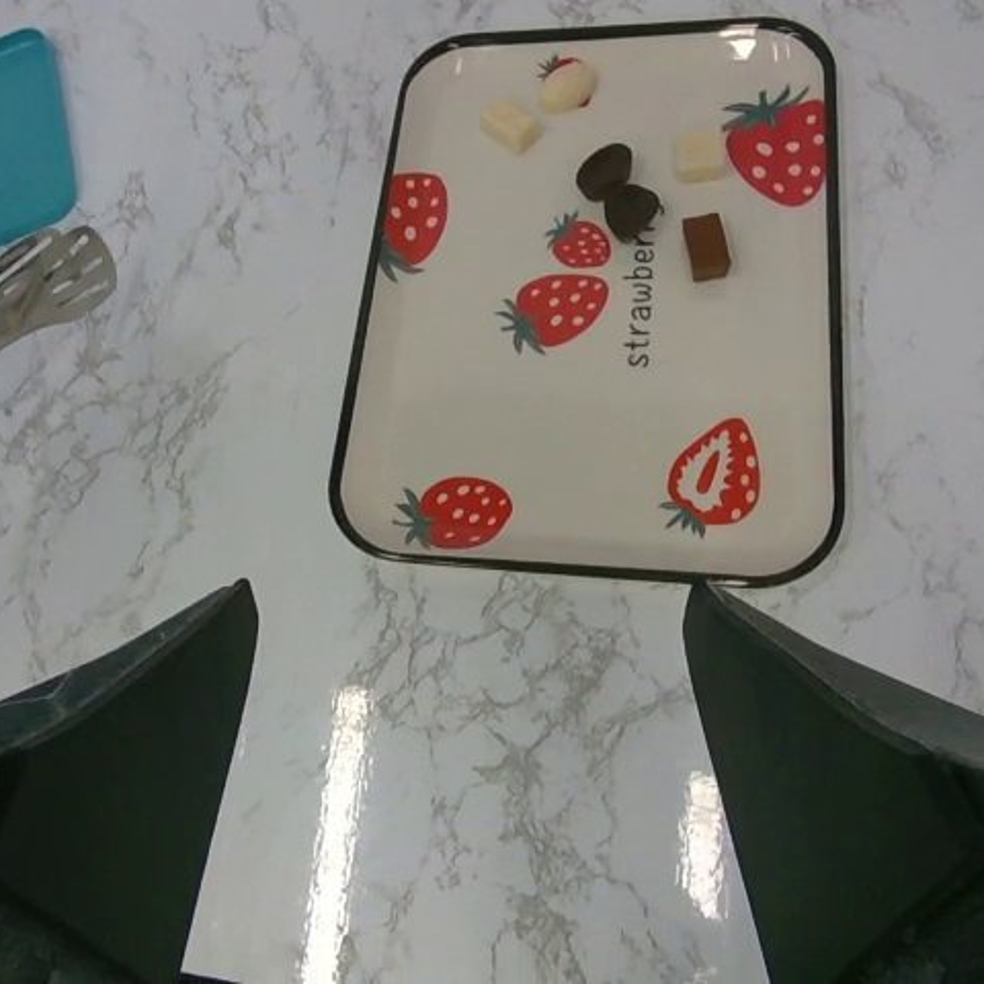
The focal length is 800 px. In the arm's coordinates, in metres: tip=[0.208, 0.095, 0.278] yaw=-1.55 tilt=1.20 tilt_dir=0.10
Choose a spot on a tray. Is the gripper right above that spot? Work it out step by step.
Tray: pixel (659, 441)
Going straight down, the gripper lands at: (574, 703)
Offset right in the image ~ 0.052 m
Offset up in the image ~ 0.135 m
Image right, in the arm's axes = (cos(yaw), sin(yaw)) = (cos(-1.55), sin(-1.55)) = (0.021, -1.000)
Image up, in the arm's axes = (-sin(yaw), cos(yaw)) = (1.000, 0.021)
Move = offset right * image right + offset up * image up = 0.052 * (0.021, -1.000) + 0.135 * (1.000, 0.021) = (0.136, -0.049) m
New position = tip + move = (0.208, 0.095) + (0.136, -0.049) = (0.344, 0.046) m
Length of the move = sqrt(0.136**2 + (-0.049)**2) = 0.145 m
Lined up (within 0.02 m)? 0.145 >= 0.02, so no
